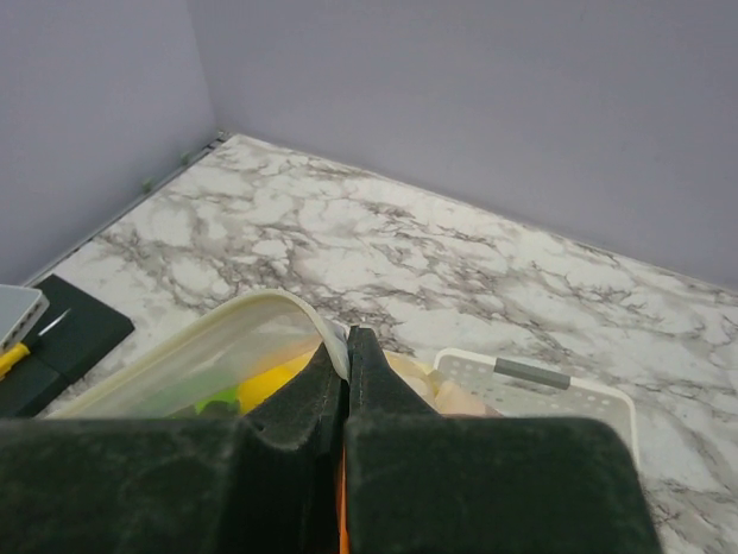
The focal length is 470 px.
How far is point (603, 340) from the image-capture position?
24.70 inches

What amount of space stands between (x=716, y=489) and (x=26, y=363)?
80.7 cm

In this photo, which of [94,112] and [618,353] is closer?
[618,353]

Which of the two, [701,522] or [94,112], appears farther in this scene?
[94,112]

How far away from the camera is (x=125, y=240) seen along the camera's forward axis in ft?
2.452

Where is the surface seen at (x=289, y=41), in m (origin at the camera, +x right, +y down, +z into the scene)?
(-0.134, -0.396, 0.780)

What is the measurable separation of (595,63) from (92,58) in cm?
72.9

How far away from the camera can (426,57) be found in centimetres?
68.9

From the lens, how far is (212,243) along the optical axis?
2.454ft

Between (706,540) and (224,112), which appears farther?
(224,112)

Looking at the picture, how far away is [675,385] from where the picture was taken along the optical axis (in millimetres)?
581

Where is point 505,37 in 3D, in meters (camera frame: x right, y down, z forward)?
(0.183, -0.321, 0.619)

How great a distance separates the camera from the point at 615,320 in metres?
0.652

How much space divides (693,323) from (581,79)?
1.236 feet

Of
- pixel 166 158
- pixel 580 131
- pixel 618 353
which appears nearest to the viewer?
pixel 618 353

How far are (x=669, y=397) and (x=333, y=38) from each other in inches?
27.72

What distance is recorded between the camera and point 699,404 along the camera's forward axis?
1.849 ft

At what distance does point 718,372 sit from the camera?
1.950 ft

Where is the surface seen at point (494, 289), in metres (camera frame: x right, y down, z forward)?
(0.186, 0.019, 0.688)

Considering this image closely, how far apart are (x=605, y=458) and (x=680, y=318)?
76.0 cm

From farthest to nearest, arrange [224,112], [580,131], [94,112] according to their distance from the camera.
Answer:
[224,112], [94,112], [580,131]

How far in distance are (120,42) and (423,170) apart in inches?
21.05

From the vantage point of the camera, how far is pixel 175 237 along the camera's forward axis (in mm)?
755
